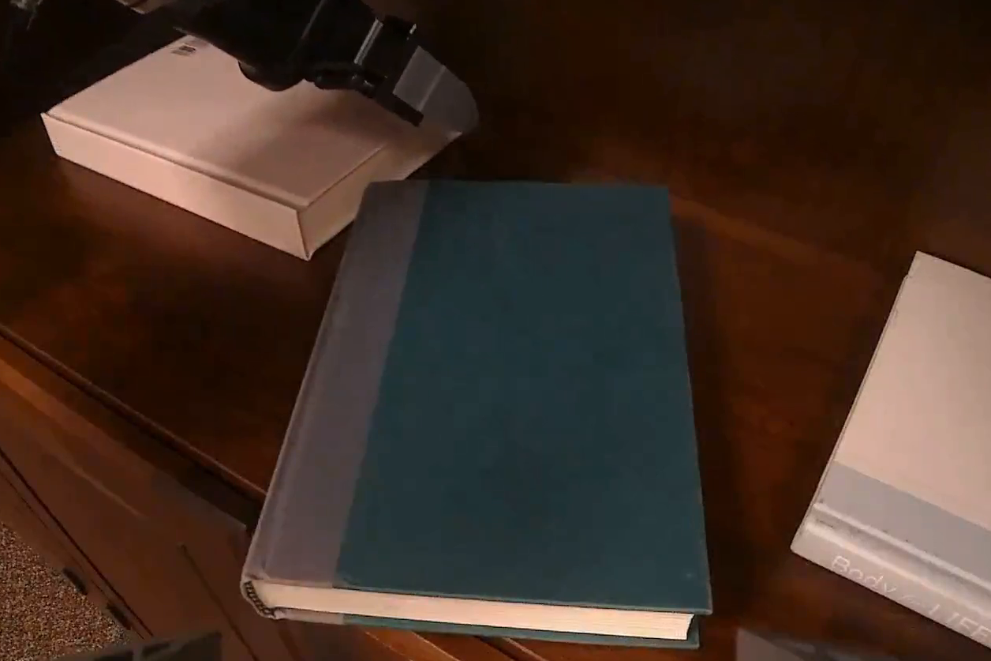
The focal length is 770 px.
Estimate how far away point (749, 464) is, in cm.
32.1
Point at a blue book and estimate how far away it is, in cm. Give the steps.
Pixel: (521, 400)
Edge pixels: (298, 396), (694, 419)
Size in the image = sqrt((694 - 298)^2 + (419 - 396)^2) = 397 px
Real size: about 16.0 cm
Distance from the camera = focal length * real size / size in the image = 770 * 16.0 / 397 = 31.0 cm
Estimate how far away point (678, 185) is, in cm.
43.6
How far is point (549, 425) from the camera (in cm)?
29.7
